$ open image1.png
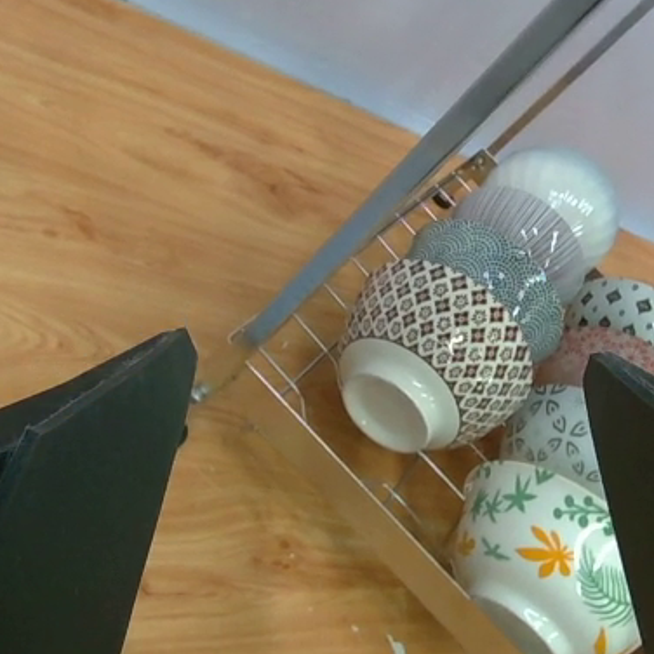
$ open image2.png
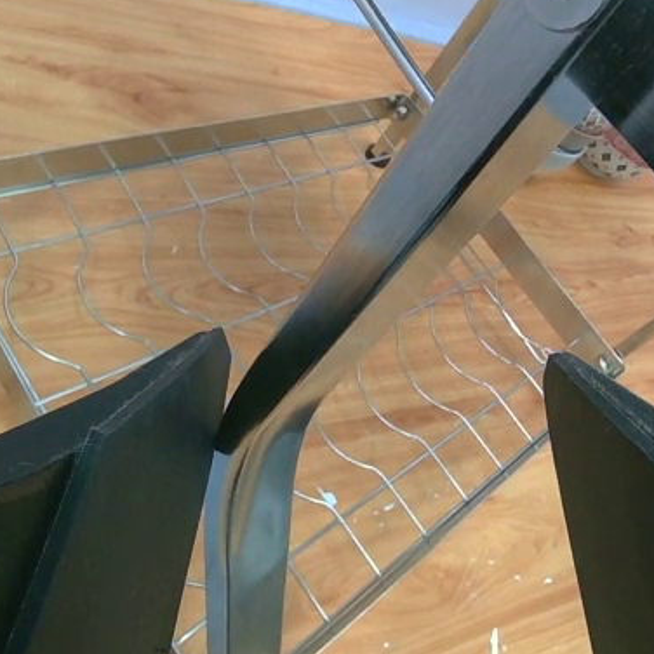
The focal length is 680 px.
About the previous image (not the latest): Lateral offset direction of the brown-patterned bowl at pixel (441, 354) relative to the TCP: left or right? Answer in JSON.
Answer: {"answer": "right"}
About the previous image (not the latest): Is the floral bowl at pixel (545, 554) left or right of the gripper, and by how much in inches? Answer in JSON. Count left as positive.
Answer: {"left_in": -2.8}
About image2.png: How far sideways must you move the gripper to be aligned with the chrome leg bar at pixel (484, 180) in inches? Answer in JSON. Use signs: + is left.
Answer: {"left_in": -0.5}
